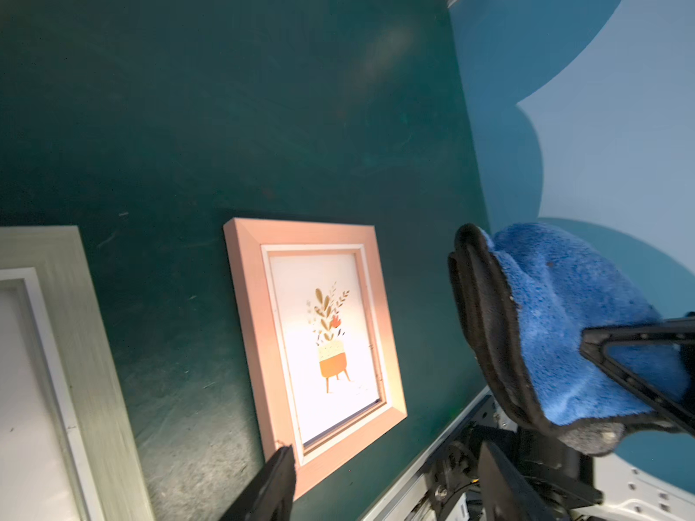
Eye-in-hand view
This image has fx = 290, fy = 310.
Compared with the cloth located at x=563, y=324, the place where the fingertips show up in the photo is lower.
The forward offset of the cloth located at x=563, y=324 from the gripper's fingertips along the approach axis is 8.0 centimeters.
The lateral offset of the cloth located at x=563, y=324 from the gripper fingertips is 10.5 centimeters to the right.
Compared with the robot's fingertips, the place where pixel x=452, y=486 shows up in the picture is lower.
